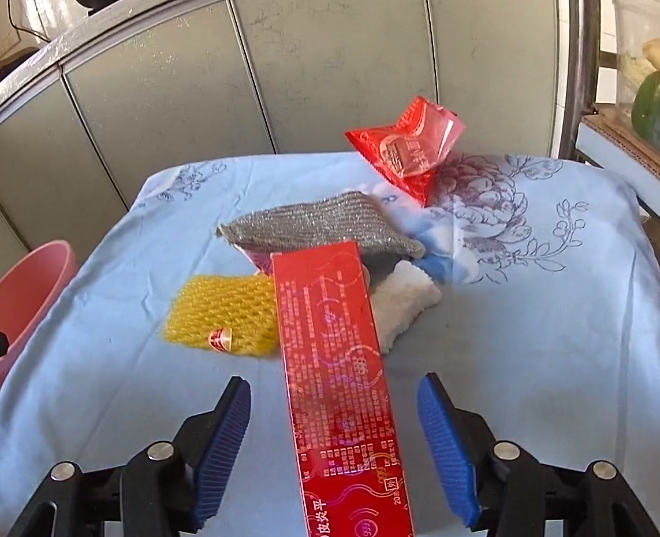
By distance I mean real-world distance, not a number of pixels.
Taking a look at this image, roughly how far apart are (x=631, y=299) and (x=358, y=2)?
2.264 feet

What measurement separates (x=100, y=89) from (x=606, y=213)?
85.7 centimetres

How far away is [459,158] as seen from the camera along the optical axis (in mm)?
286

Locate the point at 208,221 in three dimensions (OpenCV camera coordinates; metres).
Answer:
(-0.114, -0.045, 0.320)

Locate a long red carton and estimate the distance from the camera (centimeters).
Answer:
(340, 406), 12.8 centimeters

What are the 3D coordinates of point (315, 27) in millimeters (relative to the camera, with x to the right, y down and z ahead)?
(-28, -480, 592)

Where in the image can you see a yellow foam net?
(222, 317)

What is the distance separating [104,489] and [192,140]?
76.6 centimetres

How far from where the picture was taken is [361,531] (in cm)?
10.4

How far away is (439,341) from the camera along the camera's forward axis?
0.188 m

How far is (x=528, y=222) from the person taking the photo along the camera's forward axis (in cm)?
23.9

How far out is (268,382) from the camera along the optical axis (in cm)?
18.8

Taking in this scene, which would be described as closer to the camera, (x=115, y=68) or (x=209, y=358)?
(x=209, y=358)

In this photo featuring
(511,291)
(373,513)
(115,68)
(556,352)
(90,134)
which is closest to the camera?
(373,513)

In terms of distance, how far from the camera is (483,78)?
0.698 metres

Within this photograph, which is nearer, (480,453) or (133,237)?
(480,453)

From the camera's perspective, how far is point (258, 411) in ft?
0.578

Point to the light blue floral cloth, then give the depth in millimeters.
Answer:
(533, 348), 170 millimeters

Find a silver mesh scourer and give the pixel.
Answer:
[326,226]

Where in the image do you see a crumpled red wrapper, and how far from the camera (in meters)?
[407, 148], 0.262 meters

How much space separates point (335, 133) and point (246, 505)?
0.743m

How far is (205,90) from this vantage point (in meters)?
0.640
